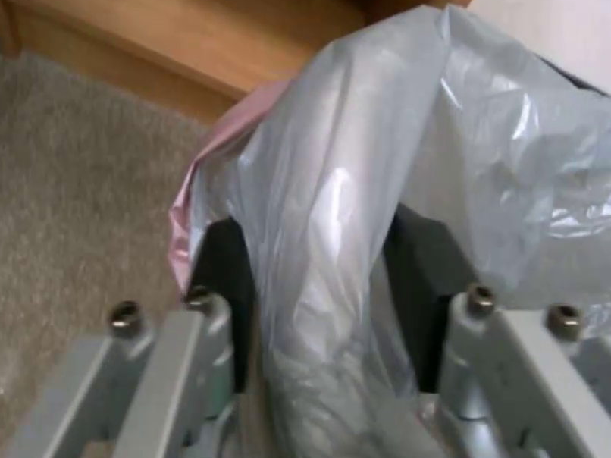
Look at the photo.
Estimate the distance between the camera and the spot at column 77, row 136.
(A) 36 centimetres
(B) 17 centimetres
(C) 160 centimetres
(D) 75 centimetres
A
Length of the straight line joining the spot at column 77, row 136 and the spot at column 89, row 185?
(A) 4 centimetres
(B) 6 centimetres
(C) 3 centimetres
A
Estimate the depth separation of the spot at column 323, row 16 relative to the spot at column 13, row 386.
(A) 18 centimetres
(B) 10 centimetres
A
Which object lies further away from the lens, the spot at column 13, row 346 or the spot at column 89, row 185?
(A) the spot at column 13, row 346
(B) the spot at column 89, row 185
B
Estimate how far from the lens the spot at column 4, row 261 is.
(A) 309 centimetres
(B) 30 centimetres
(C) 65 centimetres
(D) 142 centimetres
B
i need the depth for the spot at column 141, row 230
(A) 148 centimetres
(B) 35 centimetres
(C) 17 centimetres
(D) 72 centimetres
B
